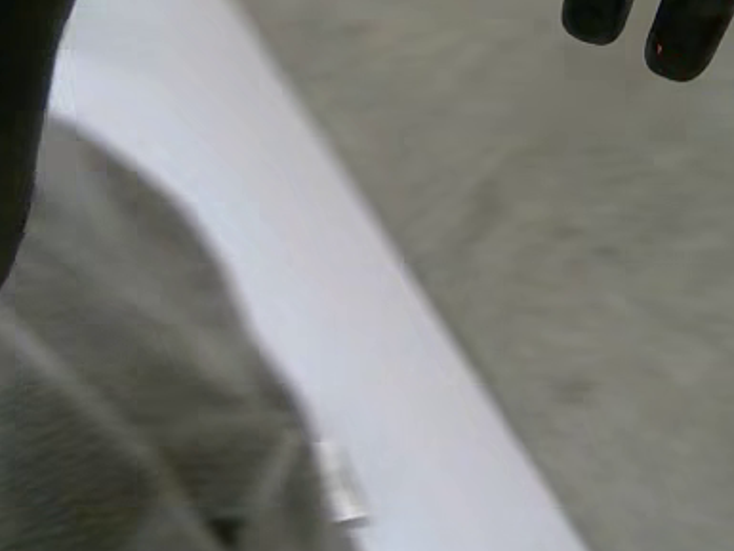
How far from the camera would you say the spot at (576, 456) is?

About 25.8 inches

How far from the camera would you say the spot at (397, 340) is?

About 25.4 inches

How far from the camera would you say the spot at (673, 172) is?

About 23.9 inches

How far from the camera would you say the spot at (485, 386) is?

About 27.6 inches

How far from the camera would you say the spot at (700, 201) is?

About 23.5 inches

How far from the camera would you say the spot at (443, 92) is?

About 28.3 inches

